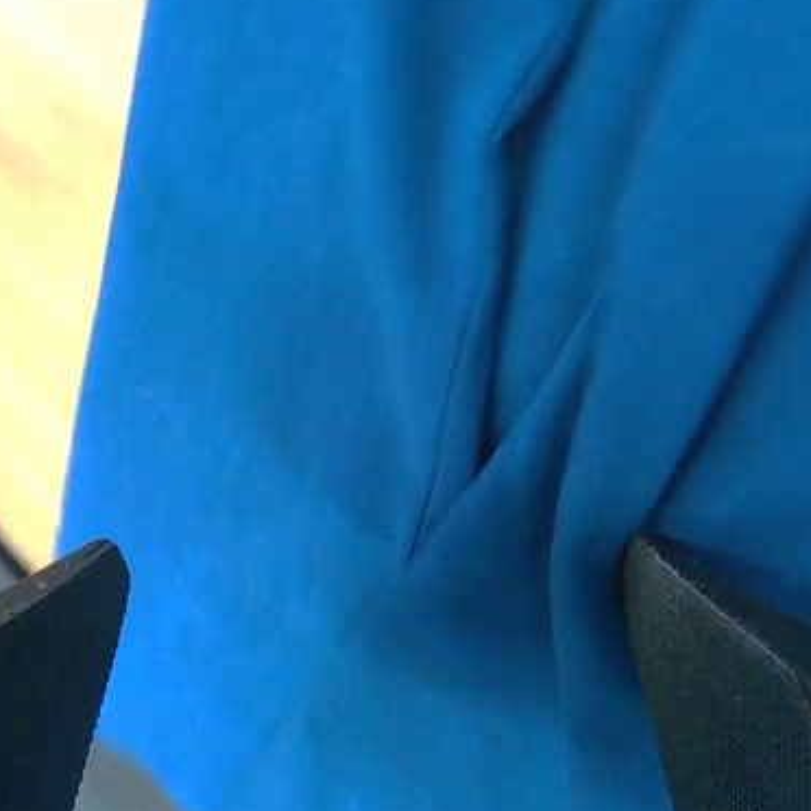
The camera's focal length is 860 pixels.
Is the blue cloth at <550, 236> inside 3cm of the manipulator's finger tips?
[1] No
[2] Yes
[1]
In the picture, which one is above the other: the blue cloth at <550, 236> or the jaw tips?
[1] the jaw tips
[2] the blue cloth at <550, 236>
[2]
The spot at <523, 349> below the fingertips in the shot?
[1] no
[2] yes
[1]
